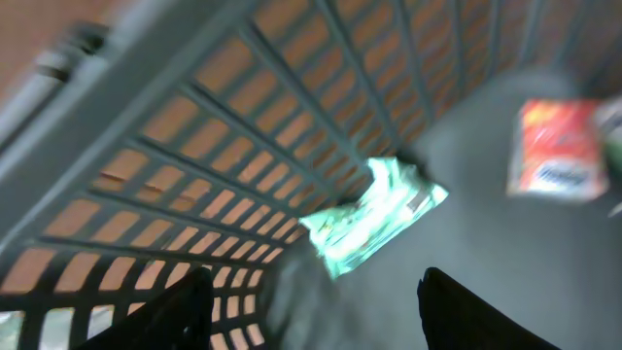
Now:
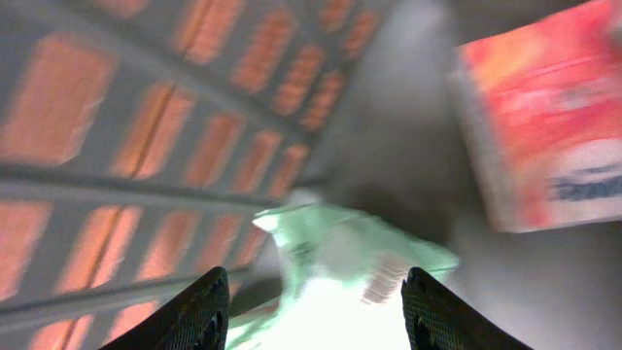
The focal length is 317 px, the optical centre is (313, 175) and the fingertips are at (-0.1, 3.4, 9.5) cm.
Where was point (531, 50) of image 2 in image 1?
[557, 110]
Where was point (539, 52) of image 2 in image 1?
[560, 113]
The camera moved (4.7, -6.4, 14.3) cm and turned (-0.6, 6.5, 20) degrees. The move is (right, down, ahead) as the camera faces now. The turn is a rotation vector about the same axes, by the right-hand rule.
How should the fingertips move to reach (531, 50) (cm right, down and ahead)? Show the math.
Same point in image 1: (557, 110)
Lens distortion: small
Without the rotation = (557, 110) rotated by (0.6, -6.5, -20) degrees = (472, 43)
Shift in x = 472 - 531 = -59 px
Pixels from centre = 472 - 313 = 159 px
Depth = (focal length · move right - pixels from centre · move ahead) / shift = (317 · 4.7 - 159 · 14.3) / (-59) = (1489.9 - 2273.7) / (-59) = -783.8 / (-59) = 13.3 cm
Right of the camera ≈ 9.3 cm
Down from the camera ≈ -5.3 cm
From the fingertips = (right, down, depth) - fingertips = (9.3, -5.3, 13.3) - (-0.1, 3.4, 9.5) = (9.4, -8.7, 3.8) cm
If I closed now, would that point be between the fingertips? no
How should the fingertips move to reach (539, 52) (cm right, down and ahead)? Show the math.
Same point in image 1: (560, 113)
Lens distortion: small
Without the rotation = (560, 113) rotated by (0.6, -6.5, -20) degrees = (475, 45)
Shift in x = 475 - 539 = -64 px
Pixels from centre = 475 - 313 = 162 px
Depth = (focal length · move right - pixels from centre · move ahead) / shift = (317 · 4.7 - 162 · 14.3) / (-64) = (1489.9 - 2316.6) / (-64) = -826.7 / (-64) = 12.9 cm
Right of the camera = (x - centre x) · depth / focal length = (539 - 313) · 12.9 / 317 = 9.2 cm
Down from the camera = (y - centre y) · depth / focal length = (52 - 175) · 12.9 / 317 = -5.0 cm
From the fingertips = (right, down, depth) - fingertips = (9.2, -5.0, 12.9) - (-0.1, 3.4, 9.5) = (9.3, -8.4, 3.4) cm
If I closed now, would that point be between the fingertips? no
